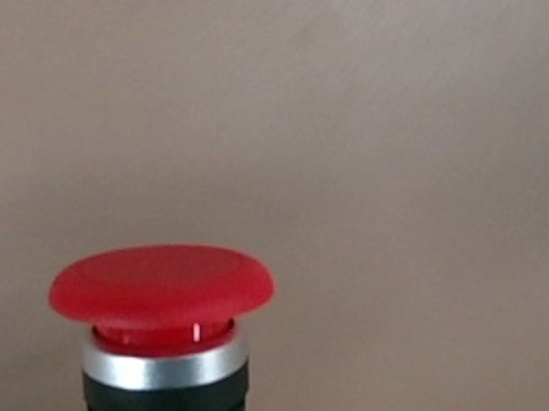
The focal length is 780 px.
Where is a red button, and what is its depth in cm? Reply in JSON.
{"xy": [156, 300], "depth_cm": 13.6}
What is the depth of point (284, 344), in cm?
34.6
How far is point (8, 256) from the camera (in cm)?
34.2
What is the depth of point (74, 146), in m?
0.335
